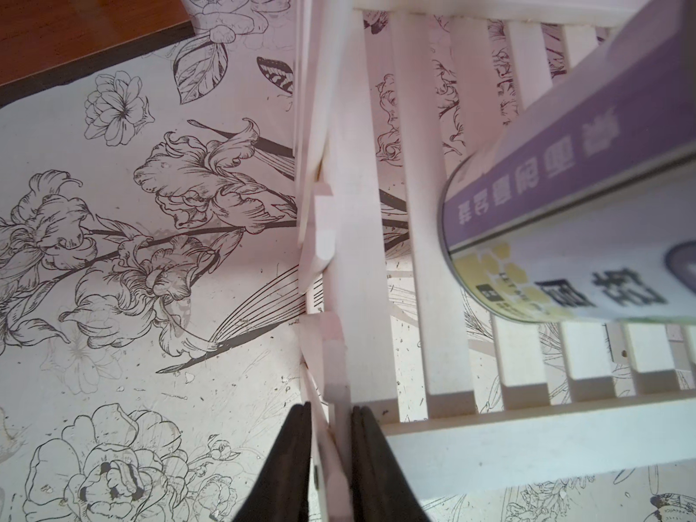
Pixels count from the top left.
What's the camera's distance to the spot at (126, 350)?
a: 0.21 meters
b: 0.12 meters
a
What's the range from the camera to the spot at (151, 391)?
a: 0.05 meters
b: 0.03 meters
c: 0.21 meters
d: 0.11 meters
c
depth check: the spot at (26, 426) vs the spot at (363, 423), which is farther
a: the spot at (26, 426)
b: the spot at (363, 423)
a
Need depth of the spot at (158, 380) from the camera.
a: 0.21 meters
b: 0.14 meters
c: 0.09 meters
a
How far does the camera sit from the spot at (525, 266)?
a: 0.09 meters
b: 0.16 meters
a
